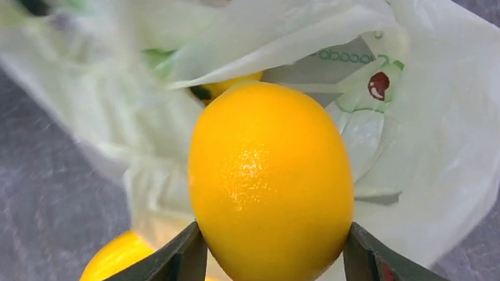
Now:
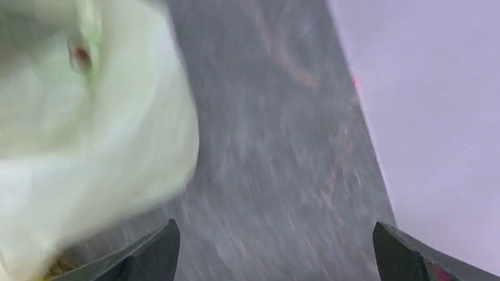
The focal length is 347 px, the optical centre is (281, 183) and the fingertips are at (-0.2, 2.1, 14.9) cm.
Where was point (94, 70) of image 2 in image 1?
[390, 90]
